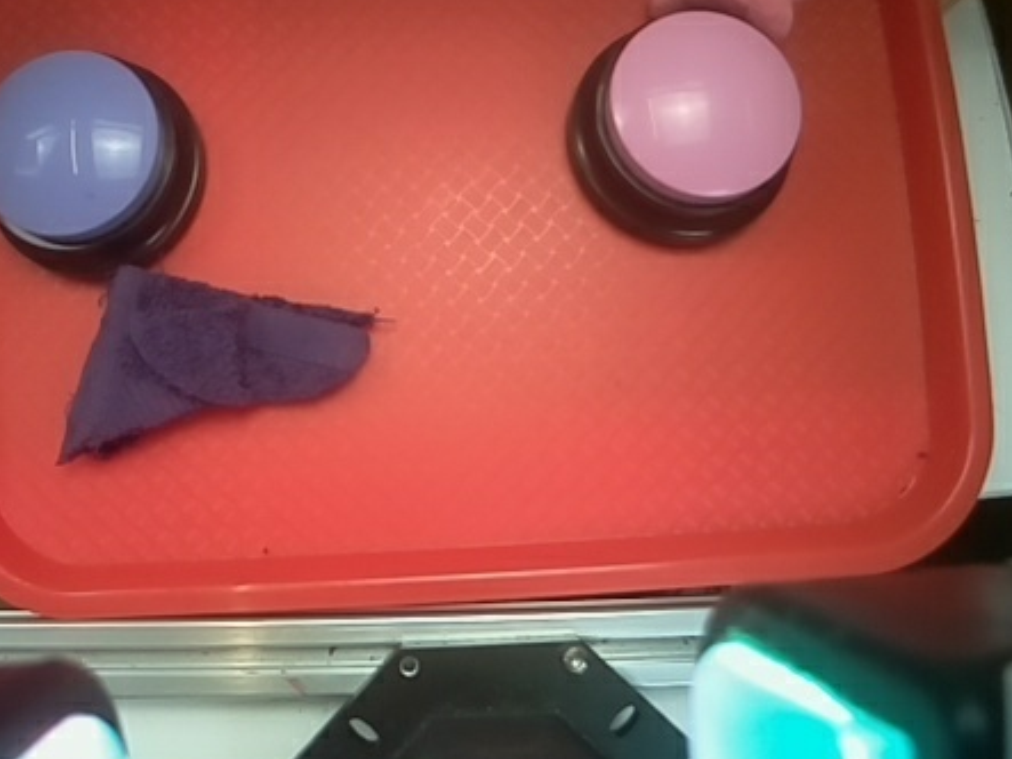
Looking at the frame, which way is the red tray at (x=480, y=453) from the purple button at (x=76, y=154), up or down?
Down
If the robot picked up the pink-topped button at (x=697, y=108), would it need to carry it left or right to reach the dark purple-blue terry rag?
Left
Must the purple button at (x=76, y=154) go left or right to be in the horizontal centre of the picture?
Right
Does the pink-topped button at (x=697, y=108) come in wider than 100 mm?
No
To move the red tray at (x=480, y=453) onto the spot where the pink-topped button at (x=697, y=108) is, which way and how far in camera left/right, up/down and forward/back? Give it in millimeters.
73 mm to the right, 120 mm up, 31 mm back
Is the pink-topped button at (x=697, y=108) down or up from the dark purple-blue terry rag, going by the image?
Up
